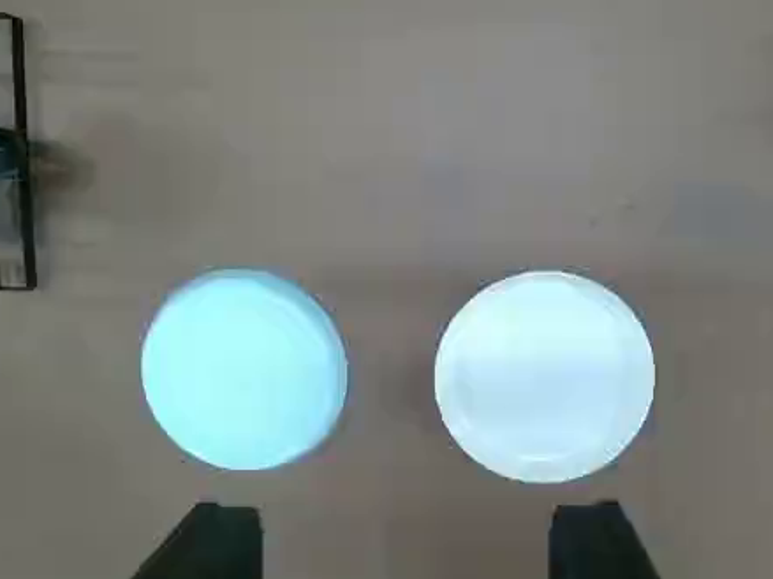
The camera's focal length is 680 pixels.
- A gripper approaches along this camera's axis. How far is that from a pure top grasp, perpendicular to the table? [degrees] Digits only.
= 12
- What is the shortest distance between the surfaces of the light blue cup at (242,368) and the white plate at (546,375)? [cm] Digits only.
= 7.8
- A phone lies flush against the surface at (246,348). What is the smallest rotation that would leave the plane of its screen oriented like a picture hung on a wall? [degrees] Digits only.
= 82
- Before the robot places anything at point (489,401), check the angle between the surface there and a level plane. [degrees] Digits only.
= 7
